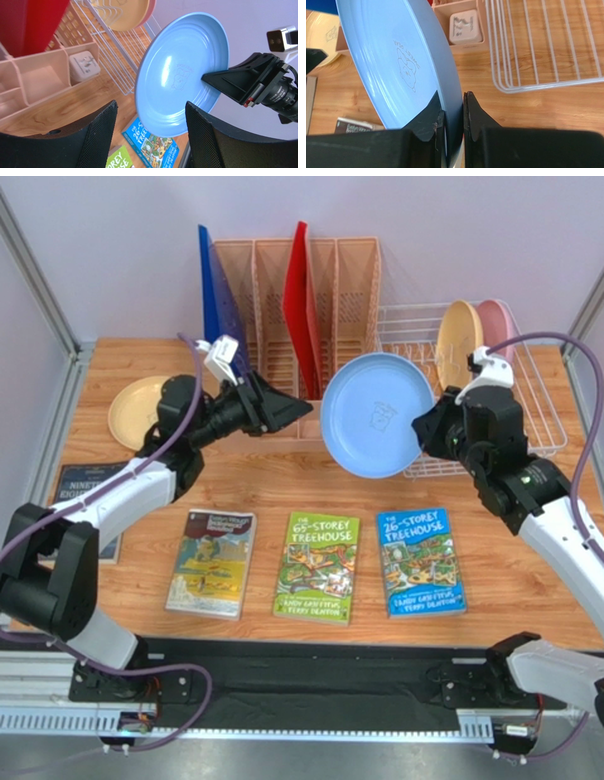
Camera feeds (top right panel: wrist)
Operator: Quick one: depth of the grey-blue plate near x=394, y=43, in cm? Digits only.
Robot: 19
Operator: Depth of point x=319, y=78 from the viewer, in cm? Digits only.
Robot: 59
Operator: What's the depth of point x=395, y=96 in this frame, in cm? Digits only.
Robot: 23
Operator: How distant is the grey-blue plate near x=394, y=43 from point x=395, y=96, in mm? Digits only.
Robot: 68
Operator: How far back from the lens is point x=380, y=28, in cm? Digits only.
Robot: 20
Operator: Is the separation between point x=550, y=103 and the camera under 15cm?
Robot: no
